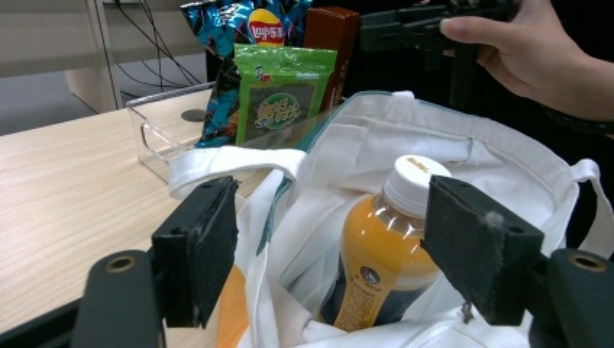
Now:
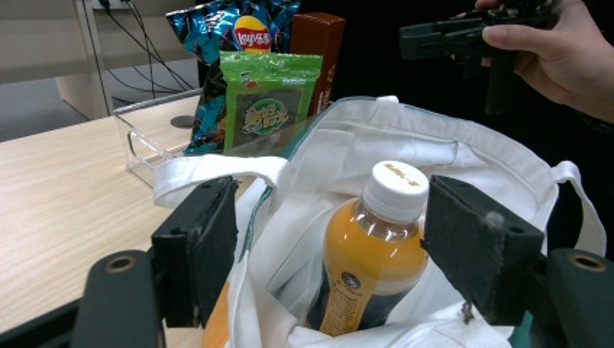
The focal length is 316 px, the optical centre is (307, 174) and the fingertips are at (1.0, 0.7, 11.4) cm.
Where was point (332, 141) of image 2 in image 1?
[346, 136]
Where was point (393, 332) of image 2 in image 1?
[411, 329]
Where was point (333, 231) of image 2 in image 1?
[352, 225]
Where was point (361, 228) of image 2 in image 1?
[381, 222]
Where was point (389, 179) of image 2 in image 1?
[412, 173]
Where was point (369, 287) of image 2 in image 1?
[389, 283]
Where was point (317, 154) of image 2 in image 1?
[331, 149]
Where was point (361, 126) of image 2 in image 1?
[375, 122]
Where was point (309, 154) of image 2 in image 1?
[324, 148]
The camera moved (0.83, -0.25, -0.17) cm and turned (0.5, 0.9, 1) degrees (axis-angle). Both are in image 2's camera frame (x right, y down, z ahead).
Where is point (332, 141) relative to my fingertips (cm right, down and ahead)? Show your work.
In image 1: (346, 136)
Lens distortion: small
Corrected for the turn = (346, 136) rotated by (-0.5, -0.9, -1) degrees = (340, 138)
Disparity in x = 340 − 332 = 8 px, too small to triangulate
Depth by eye ≈ 31.2 cm
Right of the camera = (x − centre x) × depth / focal length = (332 − 307) × 31.2 / 316 = 2.5 cm
Down from the camera = (y − centre y) × depth / focal length = (141 − 174) × 31.2 / 316 = -3.3 cm
From the fingertips = (right, down, depth) − fingertips = (2.5, -3.3, 31.2) − (1.0, 0.7, 11.4) = (1.5, -4.0, 19.8) cm
Would closing now pinch that exact spot? no
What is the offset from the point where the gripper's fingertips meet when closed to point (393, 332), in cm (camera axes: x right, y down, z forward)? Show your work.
In image 1: (411, 329)
Lens distortion: small
Corrected for the turn = (411, 329) rotated by (-0.5, -0.9, -1) degrees = (409, 330)
Disparity in x = 409 − 393 = 16 px
Pixels from centre = 409 − 307 = 102 px
Depth = (focal length × move right − pixels from centre × move ahead) / disparity = (316 × 0.83 − 102 × (-0.17)) / 16 = (262.28 − (-17.34)) / 16 = 279.62 / 16 = 17.5 cm
Right of the camera = (x − centre x) × depth / focal length = (393 − 307) × 17.5 / 316 = 4.8 cm
Down from the camera = (y − centre y) × depth / focal length = (332 − 174) × 17.5 / 316 = 8.8 cm
From the fingertips = (right, down, depth) − fingertips = (4.8, 8.8, 17.5) − (1.0, 0.7, 11.4) = (3.8, 8.1, 6.1) cm
Would closing now pinch that exact spot? no
